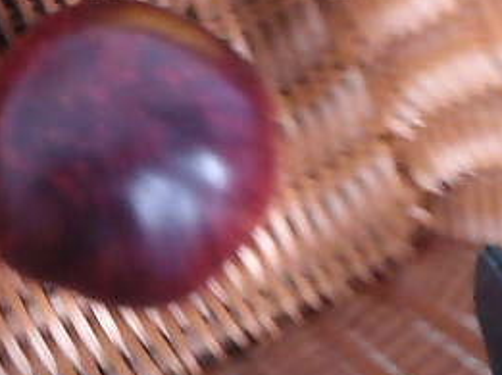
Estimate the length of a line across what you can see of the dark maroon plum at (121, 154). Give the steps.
True span ≈ 5.4 cm
Endpoints: (77, 289), (169, 14)
Span in the image = √((169 − 77)² + (289 − 14)²) = 290 px
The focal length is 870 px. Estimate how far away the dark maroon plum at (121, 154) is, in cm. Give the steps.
Depth = focal length × true span / span in the image = 870 × 5.4 / 290 = 16.2 cm
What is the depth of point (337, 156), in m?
0.22
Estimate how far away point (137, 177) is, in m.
0.15
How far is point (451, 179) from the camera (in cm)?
21.0
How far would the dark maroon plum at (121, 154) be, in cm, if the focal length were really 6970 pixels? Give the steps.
Depth = focal length × true span / span in the image = 6970 × 5.4 / 290 = 129.8 cm
